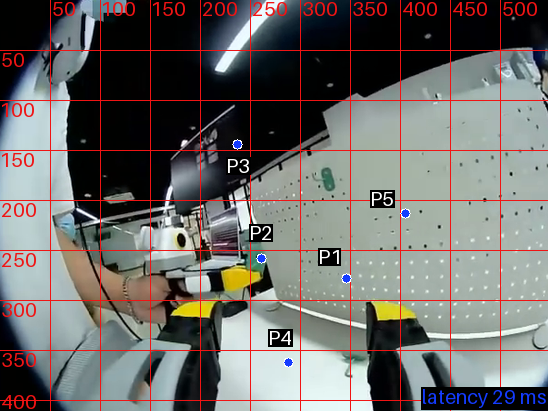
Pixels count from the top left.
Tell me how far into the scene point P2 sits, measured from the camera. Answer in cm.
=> 24.2cm
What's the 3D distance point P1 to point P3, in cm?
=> 62.2cm
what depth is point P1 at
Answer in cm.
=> 34.1cm
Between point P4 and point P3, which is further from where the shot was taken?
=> point P3
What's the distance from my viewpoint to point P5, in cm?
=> 23.7cm
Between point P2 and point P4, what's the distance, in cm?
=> 22.7cm
